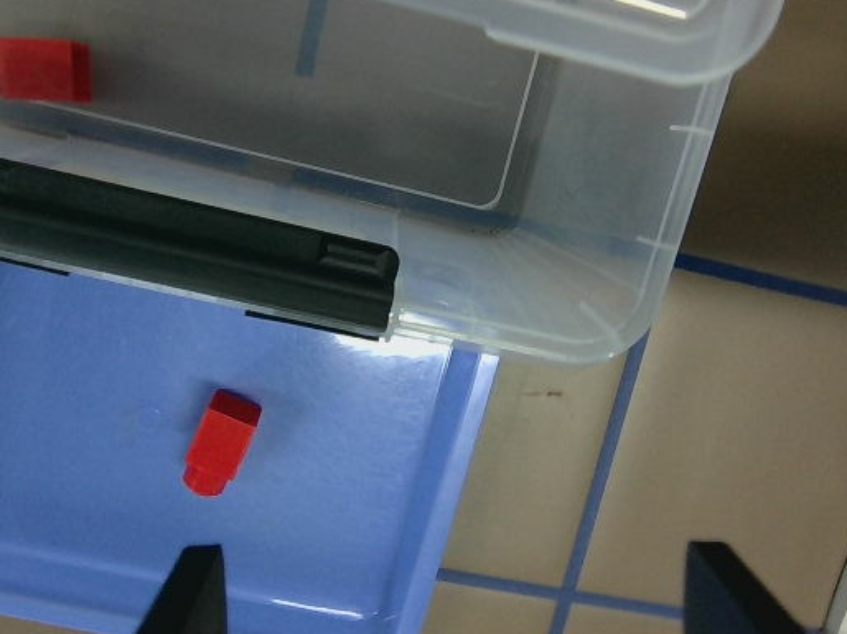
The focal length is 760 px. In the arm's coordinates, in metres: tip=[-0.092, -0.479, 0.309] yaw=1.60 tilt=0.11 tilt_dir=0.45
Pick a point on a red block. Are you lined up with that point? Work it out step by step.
Red block: pixel (224, 430)
Going straight down, the gripper lands at: (396, 271)
Gap right in the image ≈ -0.103 m
Gap up in the image ≈ -0.088 m
Image right, in the arm's axes = (cos(yaw), sin(yaw)) = (cos(1.60), sin(1.60)) = (-0.029, 1.000)
Image up, in the arm's axes = (-sin(yaw), cos(yaw)) = (-1.000, -0.029)
Move = gap right × image right + gap up × image up = -0.103 × (-0.029, 1.000) + (-0.088) × (-1.000, -0.029) = (0.091, -0.100) m
Goal = tip + move = (-0.092, -0.479) + (0.091, -0.100) = (-0.001, -0.579) m
Distance to move = √(0.091² + (-0.100)²) = 0.135 m
Lined up (within 0.02 m)? 0.135 ≥ 0.02, so no
